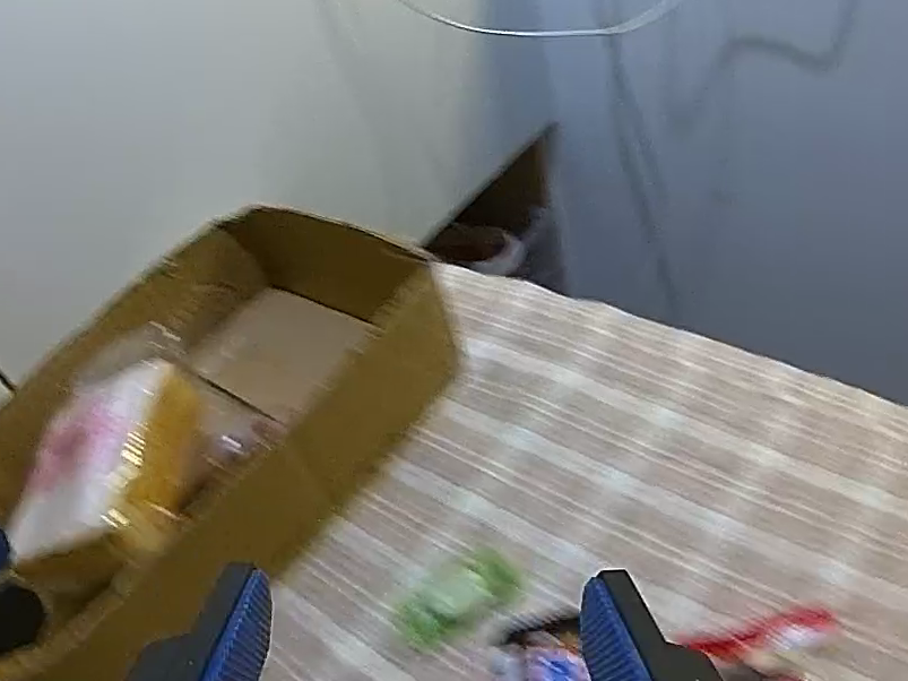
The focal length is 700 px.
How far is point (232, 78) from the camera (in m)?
0.441
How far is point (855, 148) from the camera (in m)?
0.538
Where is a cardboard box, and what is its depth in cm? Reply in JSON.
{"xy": [274, 503], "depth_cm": 26.8}
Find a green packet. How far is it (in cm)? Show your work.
Position in the image: (481, 580)
Opposite edges: (400, 631), (508, 561)
Size in pixels = sqrt((508 - 400)^2 + (631 - 561)^2) = 129 px
True size: about 4.9 cm
Distance = focal length * true size / size in pixels = 700 * 4.9 / 129 = 26.6 cm
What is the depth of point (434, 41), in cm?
57.7
